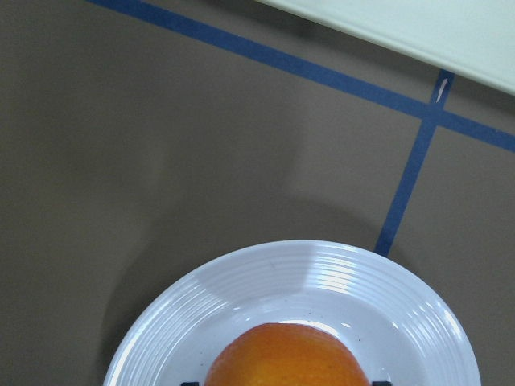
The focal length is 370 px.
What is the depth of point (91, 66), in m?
0.211
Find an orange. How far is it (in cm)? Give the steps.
Position in the image: (276, 354)
Opposite edges: (220, 354), (352, 354)
Apparent span = 352 − 220 = 132 px
Real span ≈ 5.4 cm
Depth = focal length × real span / apparent span = 370 × 5.4 / 132 = 15.1 cm
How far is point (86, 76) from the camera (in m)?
0.212
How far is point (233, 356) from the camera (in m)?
0.151
